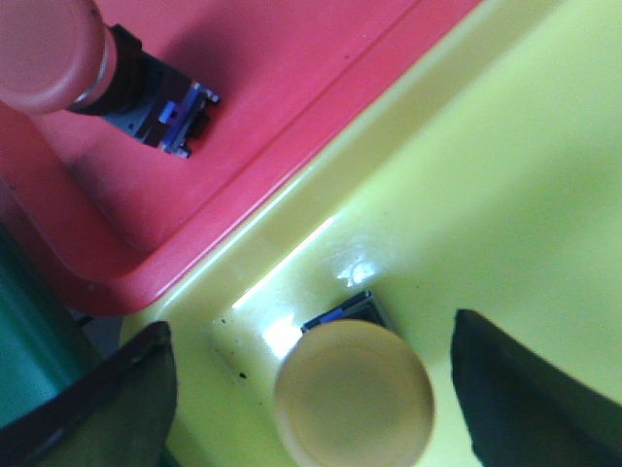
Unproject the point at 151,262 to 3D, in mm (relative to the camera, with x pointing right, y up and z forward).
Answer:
(-58, -15, 178)

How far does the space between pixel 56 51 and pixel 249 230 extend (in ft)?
0.257

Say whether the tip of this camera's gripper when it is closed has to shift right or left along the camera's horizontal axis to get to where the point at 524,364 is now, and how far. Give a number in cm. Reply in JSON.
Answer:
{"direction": "right", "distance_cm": 3.6}

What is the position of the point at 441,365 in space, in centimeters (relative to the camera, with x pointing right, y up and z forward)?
(5.1, -5.4, 18.3)

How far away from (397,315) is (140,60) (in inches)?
5.15

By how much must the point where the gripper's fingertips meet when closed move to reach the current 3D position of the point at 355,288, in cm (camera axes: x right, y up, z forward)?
(1.6, 0.6, 7.4)

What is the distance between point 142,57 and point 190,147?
0.165 feet

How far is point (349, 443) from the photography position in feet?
0.344

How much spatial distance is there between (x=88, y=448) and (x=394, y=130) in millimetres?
140

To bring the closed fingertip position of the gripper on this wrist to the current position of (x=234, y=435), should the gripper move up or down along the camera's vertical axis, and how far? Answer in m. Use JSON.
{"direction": "down", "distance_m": 0.047}

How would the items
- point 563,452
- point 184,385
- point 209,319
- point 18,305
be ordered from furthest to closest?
point 209,319 > point 184,385 > point 18,305 > point 563,452

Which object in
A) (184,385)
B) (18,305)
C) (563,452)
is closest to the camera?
(563,452)

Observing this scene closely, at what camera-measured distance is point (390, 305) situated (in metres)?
0.188

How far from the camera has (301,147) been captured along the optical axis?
6.59 inches

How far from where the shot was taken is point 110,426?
0.264ft

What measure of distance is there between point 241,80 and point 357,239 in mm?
83

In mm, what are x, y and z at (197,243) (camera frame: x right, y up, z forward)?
(-40, -8, 174)

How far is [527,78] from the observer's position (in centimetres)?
18.0

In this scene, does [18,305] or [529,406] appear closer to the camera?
[529,406]

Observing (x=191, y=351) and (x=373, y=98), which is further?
(x=191, y=351)

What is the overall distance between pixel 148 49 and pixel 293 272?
11.9 centimetres

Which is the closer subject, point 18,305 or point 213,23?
point 18,305

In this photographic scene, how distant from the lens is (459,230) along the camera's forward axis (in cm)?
18.3

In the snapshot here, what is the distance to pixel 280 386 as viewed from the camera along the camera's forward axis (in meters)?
0.113

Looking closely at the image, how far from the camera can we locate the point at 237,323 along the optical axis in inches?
7.83

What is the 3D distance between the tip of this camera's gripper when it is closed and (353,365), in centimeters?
1.1

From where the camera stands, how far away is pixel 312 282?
7.64 inches
